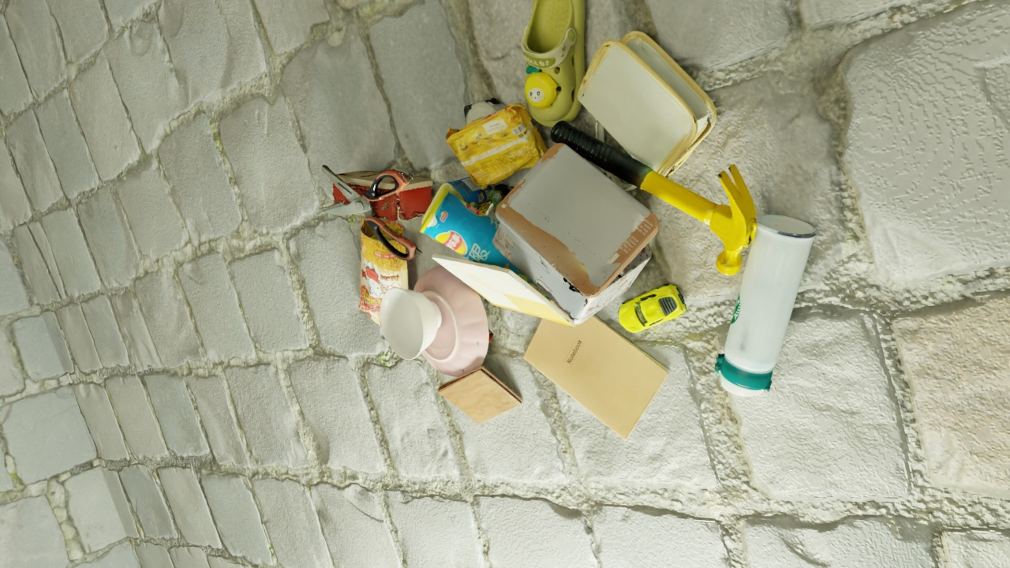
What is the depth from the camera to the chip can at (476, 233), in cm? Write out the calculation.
Opposite edges: (443, 184), (526, 279)
Physical size across the line of sight ≈ 18.0 cm
Size in the image = sqrt((526 - 443)^2 + (279 - 184)^2) = 126 px
Focal length ≈ 720 px
Depth = focal length * physical size / size in the image = 720 * 18.0 / 126 = 102.9 cm
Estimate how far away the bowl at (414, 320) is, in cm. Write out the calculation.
Opposite edges: (410, 289), (410, 359)
Physical size across the line of sight ≈ 11.3 cm
Size in the image = 359 - 289 = 70 px
Depth = focal length * physical size / size in the image = 720 * 11.3 / 70 = 116.2 cm
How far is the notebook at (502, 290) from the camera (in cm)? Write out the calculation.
Opposite edges: (432, 257), (572, 324)
Physical size across the line of sight ≈ 22.6 cm
Size in the image = sqrt((572 - 432)^2 + (324 - 257)^2) = 155 px
Depth = focal length * physical size / size in the image = 720 * 22.6 / 155 = 105.0 cm
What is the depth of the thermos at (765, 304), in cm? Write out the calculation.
Opposite edges: (789, 216), (738, 394)
Physical size across the line of sight ≈ 22.5 cm
Size in the image = sqrt((789 - 738)^2 + (394 - 216)^2) = 185 px
Depth = focal length * physical size / size in the image = 720 * 22.5 / 185 = 87.6 cm
